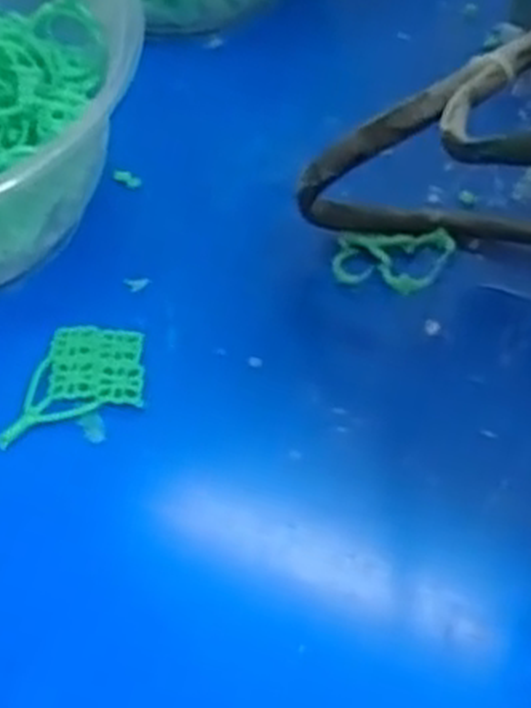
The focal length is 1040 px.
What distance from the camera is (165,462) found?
0.27 metres

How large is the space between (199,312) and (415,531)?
89mm

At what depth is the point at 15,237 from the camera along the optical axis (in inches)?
11.40

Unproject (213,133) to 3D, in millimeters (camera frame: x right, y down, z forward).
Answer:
(-17, -72, 343)

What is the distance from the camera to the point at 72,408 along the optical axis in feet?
0.91

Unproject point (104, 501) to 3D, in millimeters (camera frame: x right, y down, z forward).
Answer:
(-41, 38, 267)

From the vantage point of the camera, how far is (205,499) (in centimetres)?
26.5

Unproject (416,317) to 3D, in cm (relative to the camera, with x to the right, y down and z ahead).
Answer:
(4.3, -1.0, 29.6)

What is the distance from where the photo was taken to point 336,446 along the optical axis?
275 millimetres

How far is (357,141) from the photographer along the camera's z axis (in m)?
0.26

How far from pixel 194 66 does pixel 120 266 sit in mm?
93

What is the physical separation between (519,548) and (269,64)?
0.642ft

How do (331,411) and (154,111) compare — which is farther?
(154,111)

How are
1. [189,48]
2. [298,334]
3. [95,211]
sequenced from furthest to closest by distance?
[189,48], [95,211], [298,334]

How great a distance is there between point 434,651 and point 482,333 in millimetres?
93

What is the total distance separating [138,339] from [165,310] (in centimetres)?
1.4

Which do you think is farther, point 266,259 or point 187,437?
point 266,259

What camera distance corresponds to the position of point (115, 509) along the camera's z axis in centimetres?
26.5

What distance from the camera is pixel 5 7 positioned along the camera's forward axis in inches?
12.79

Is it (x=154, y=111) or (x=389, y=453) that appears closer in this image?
(x=389, y=453)

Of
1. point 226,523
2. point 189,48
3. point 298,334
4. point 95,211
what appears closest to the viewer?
point 226,523

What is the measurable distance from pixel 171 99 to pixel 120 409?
0.12 m

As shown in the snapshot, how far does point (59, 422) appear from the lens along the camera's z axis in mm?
277
